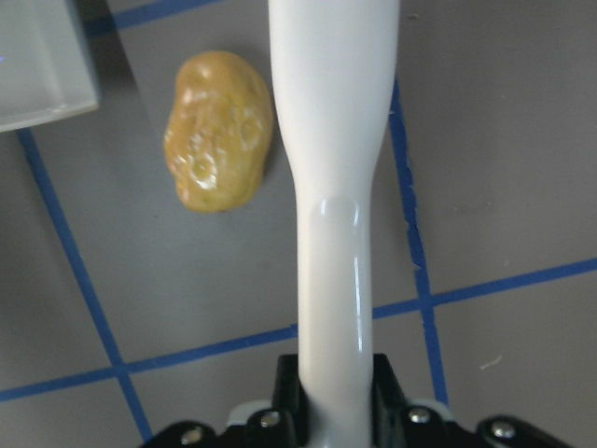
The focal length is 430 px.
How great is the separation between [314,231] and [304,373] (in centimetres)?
4.6

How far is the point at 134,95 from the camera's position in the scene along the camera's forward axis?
0.276 metres

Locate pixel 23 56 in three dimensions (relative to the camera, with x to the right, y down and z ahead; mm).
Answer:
(-167, -102, 260)

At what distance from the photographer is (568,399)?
34.5 centimetres

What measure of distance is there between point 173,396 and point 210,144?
0.216 meters

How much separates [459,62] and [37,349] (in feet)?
1.190

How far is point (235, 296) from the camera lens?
316 mm

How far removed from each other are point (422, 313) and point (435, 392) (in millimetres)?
72

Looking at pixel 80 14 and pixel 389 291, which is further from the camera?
pixel 389 291

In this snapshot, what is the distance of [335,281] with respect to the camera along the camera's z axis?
138 millimetres

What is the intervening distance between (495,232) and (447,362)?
0.108m

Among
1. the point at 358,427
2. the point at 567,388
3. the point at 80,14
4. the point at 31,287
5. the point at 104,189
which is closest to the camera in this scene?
the point at 358,427

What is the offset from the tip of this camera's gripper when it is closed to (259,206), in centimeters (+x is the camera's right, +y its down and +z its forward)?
(-4.0, -7.1, 13.7)

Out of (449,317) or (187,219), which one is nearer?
(187,219)

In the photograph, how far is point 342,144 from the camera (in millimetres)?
140

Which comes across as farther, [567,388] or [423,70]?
[567,388]

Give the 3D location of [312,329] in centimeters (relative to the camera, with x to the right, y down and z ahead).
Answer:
(0.4, 3.3, 13.8)

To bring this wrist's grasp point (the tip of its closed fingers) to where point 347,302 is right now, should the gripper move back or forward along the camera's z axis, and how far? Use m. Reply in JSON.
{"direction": "back", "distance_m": 0.023}

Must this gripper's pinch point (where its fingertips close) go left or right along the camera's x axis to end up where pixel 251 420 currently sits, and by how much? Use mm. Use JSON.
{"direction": "left", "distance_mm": 25}

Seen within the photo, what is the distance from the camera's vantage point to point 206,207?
0.809ft

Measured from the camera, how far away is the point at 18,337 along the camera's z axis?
32.5 centimetres

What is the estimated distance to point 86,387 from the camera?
33.8cm

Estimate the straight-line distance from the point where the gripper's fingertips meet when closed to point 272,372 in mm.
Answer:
187

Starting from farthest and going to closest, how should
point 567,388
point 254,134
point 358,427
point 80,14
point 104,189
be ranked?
point 567,388
point 104,189
point 80,14
point 254,134
point 358,427

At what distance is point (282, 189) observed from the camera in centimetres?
29.4

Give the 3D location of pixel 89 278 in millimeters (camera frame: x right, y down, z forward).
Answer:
(-152, 38, 312)

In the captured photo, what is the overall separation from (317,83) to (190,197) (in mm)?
126
